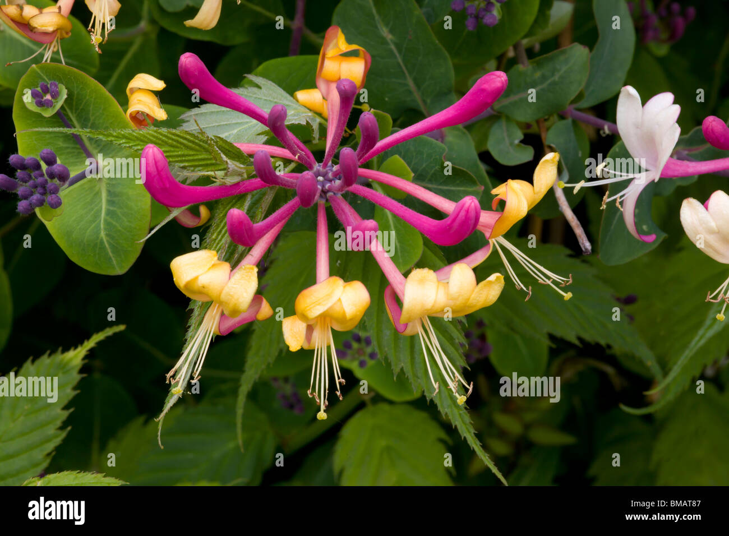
Along the camera's viewing axis, the honeysuckle flower cluster located at 332,190 is 18 cm out.
For the glossy green leaf located at 90,199 versus the magenta curved flower tube located at 184,192, the deeper object is the glossy green leaf.
From the viewpoint of this photo, the serrated green leaf located at 245,124 is 19 cm away.
The nearer to the camera, of the spot at pixel 654,45 and the green leaf located at 415,357, is the green leaf located at 415,357.
Looking through the camera, the spot at pixel 107,230 is about 20 cm away.
